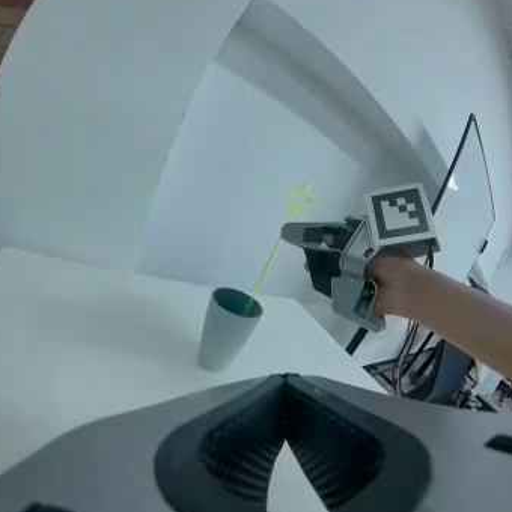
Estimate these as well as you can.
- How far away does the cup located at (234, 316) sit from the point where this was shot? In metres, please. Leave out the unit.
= 0.291
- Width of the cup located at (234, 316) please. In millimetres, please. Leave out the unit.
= 66
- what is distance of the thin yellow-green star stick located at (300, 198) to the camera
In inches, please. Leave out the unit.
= 32.0
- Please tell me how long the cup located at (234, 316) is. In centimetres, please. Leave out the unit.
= 12.3
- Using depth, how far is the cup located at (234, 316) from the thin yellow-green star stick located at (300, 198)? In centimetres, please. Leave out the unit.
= 62.5
